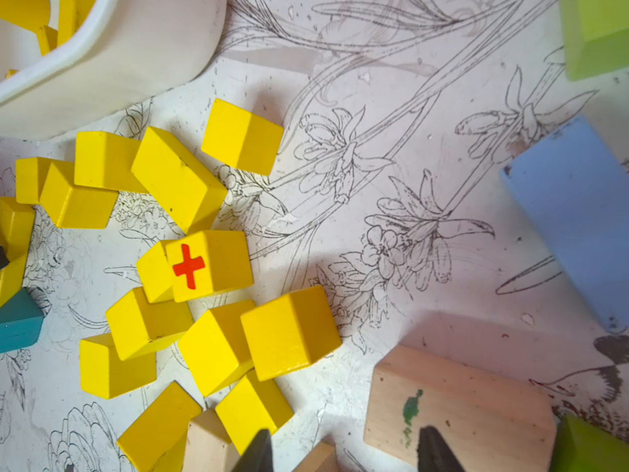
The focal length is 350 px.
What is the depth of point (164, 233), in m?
0.221
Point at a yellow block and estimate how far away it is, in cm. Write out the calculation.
Location: (181, 183)
Opposite edges: (140, 145), (214, 219)
Apparent size = √((214 − 140)² + (219 − 145)²) = 105 px
Actual size ≈ 6.2 cm
Distance from the camera = focal length × actual size / apparent size = 350 × 6.2 / 105 = 20.7 cm
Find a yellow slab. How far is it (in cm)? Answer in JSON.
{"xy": [112, 377], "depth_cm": 20.4}
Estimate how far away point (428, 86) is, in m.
0.146
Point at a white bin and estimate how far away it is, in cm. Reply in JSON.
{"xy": [143, 45], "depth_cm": 16.2}
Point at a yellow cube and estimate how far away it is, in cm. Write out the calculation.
Location: (289, 328)
Opposite edges: (249, 346), (333, 318)
Apparent size = √((333 − 249)² + (346 − 318)²) = 89 px
Actual size ≈ 3.9 cm
Distance from the camera = focal length × actual size / apparent size = 350 × 3.9 / 89 = 15.3 cm
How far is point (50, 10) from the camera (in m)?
0.265
